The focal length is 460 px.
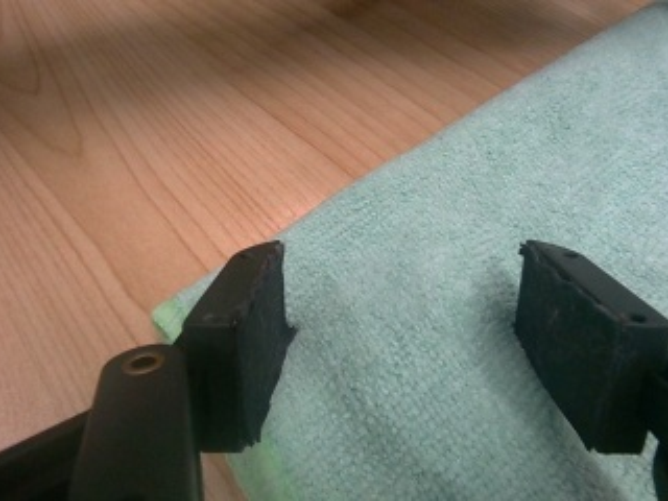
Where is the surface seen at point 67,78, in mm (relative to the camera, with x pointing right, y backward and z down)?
(-96, -169, -62)

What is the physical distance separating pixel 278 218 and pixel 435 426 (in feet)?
0.232

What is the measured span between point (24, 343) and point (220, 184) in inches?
2.49

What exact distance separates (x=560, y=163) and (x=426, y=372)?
0.073 meters

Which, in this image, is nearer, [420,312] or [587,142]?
[420,312]

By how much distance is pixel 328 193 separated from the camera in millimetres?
132

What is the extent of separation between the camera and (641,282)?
0.094 m

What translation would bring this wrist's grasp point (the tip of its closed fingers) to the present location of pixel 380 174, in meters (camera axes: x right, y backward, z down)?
(-0.002, -0.021, -0.029)

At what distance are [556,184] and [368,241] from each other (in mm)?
54

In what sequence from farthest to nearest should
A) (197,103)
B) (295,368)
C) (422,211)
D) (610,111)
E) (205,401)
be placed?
(197,103)
(610,111)
(422,211)
(295,368)
(205,401)

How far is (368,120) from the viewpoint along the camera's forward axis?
0.146 metres

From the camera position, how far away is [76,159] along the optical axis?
0.146 meters

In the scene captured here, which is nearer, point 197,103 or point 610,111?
point 610,111

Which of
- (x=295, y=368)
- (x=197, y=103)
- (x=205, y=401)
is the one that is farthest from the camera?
(x=197, y=103)

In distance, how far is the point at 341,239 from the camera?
106mm

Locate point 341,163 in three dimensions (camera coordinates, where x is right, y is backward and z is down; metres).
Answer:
(0.002, -0.138, -0.026)

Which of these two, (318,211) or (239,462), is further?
(318,211)

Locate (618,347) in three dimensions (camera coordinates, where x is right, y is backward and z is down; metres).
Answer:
(0.041, -0.063, 0.014)

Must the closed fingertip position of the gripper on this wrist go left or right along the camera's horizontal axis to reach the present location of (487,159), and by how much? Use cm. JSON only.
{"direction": "right", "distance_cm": 2.7}

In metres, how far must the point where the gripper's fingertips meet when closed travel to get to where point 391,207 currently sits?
0.017

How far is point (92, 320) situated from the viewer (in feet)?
0.382

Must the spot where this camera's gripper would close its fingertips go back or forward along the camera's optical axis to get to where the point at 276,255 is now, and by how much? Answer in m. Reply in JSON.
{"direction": "back", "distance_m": 0.021}

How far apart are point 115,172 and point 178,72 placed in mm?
48

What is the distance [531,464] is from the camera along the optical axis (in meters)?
0.077

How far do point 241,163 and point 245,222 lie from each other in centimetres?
2.2

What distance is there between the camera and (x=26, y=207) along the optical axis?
0.450 ft

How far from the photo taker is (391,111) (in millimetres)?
148
